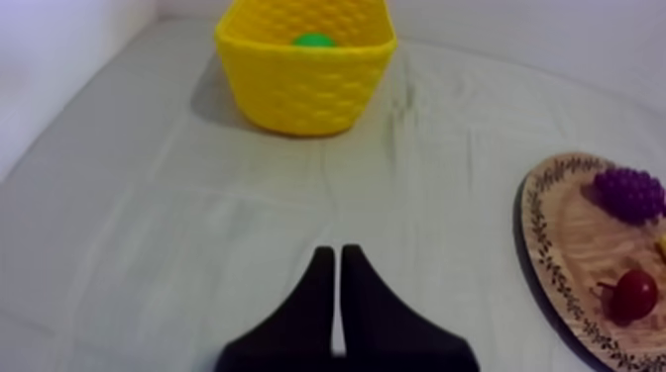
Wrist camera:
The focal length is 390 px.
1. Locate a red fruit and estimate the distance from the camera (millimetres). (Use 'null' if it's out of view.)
(634, 294), 268 mm
